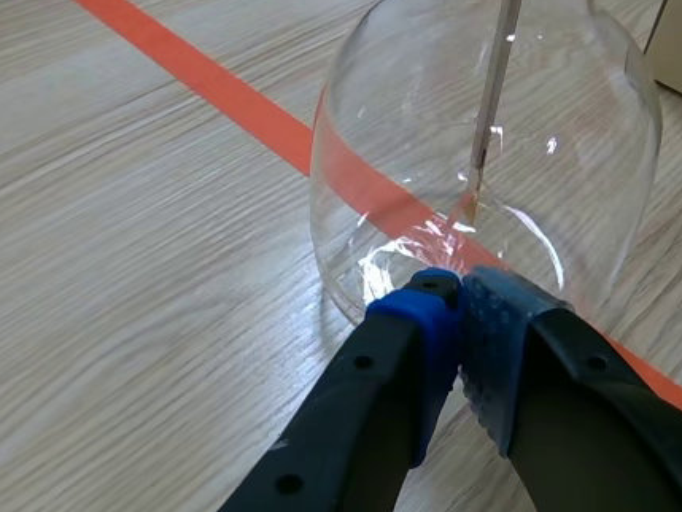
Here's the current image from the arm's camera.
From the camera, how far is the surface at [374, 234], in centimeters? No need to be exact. 15 centimeters
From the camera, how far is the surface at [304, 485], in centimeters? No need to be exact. 7 centimeters
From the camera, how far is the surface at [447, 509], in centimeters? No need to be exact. 16 centimeters
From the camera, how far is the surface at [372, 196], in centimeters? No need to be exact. 14 centimeters
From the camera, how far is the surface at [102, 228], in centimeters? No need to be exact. 23 centimeters
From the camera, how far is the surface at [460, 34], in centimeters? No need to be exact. 13 centimeters
